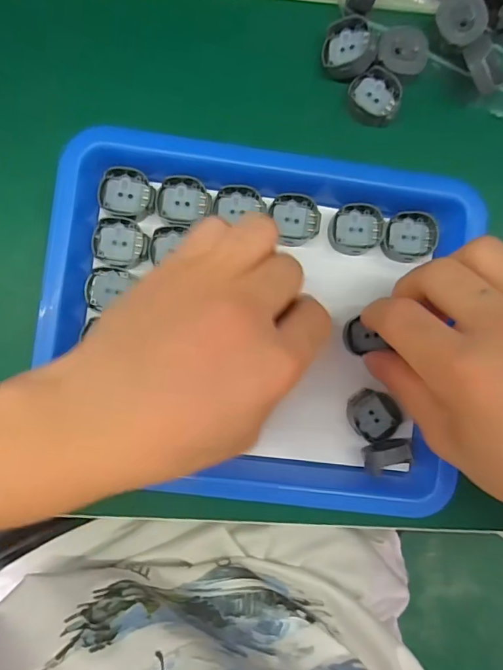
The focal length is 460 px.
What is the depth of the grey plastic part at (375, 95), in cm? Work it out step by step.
Edges: (374, 64), (374, 125)
Real size ~ 3.4 cm
Size in the image = 125 - 64 = 61 px
Depth = focal length * real size / size in the image = 460 * 3.4 / 61 = 25.6 cm
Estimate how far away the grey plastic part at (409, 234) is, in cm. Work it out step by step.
Edges: (381, 243), (437, 242)
Real size ~ 3.1 cm
Size in the image = sqrt((437 - 381)**2 + (243 - 242)**2) = 56 px
Depth = focal length * real size / size in the image = 460 * 3.1 / 56 = 25.5 cm
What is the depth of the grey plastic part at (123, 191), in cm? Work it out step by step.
Edges: (98, 194), (155, 194)
Real size ~ 3.0 cm
Size in the image = 155 - 98 = 57 px
Depth = focal length * real size / size in the image = 460 * 3.0 / 57 = 24.2 cm
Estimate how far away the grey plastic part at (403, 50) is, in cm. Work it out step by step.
Edges: (377, 50), (428, 50)
Real size ~ 2.8 cm
Size in the image = 428 - 377 = 51 px
Depth = focal length * real size / size in the image = 460 * 2.8 / 51 = 25.3 cm
